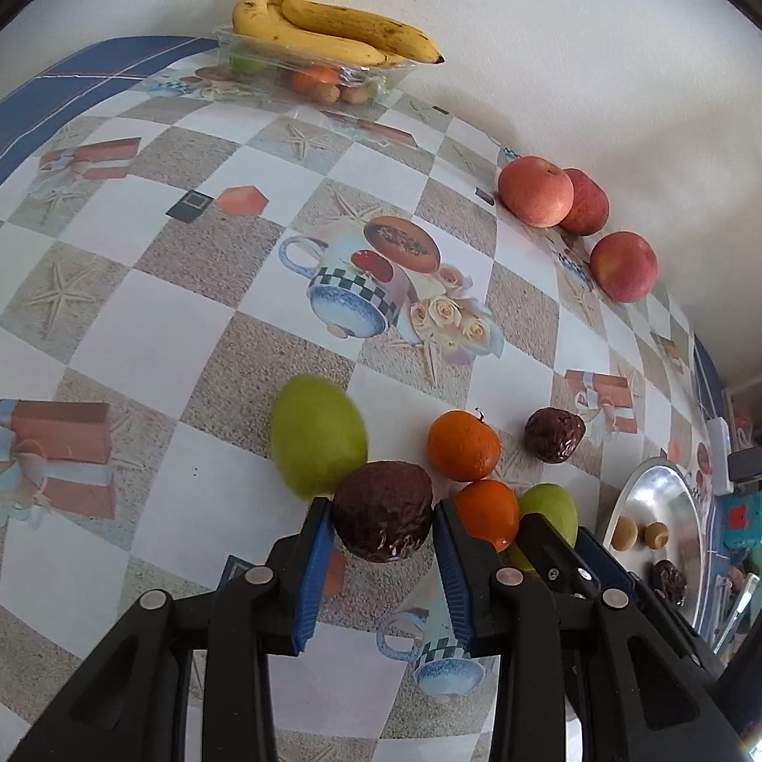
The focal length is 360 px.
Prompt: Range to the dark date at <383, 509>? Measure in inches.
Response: That's 4.2 inches.

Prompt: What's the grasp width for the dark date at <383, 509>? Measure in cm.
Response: 3.3 centimeters or so.

